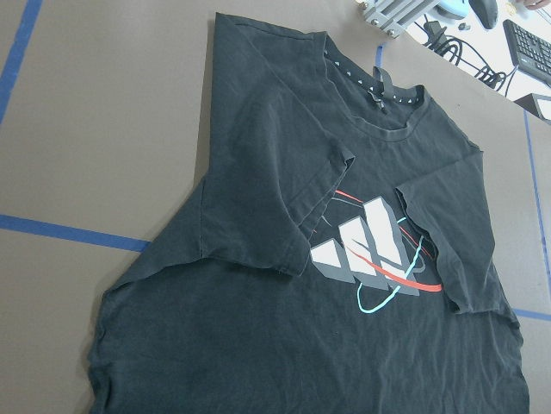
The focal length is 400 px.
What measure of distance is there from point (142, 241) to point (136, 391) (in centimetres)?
11.5

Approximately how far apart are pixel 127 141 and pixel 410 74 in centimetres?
44.0

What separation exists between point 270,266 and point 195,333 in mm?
93

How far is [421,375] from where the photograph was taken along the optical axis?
45.4 cm

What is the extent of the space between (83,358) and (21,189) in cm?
13.2

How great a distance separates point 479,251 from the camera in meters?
0.559

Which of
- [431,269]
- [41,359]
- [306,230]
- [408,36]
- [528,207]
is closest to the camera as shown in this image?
[41,359]

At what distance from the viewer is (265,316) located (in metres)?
0.369

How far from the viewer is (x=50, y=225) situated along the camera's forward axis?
0.299 metres

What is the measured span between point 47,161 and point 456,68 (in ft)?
2.109

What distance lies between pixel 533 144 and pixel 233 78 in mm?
641

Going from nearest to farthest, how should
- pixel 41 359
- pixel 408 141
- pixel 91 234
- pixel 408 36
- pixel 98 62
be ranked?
1. pixel 41 359
2. pixel 91 234
3. pixel 98 62
4. pixel 408 141
5. pixel 408 36

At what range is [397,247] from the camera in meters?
0.489

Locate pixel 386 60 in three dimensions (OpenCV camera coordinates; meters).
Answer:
(0.160, -0.214, 0.578)

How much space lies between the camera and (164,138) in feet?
1.200

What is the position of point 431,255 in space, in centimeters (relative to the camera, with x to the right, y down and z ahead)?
(20.2, 6.0, 52.0)

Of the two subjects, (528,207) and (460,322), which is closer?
(460,322)

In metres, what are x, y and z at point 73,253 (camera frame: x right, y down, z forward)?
(-0.153, 0.033, 0.303)

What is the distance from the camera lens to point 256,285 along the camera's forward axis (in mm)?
373

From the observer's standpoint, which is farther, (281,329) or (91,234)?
(281,329)

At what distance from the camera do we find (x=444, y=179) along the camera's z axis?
0.574m

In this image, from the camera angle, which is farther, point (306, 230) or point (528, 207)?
point (528, 207)

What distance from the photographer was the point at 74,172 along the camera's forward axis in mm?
317
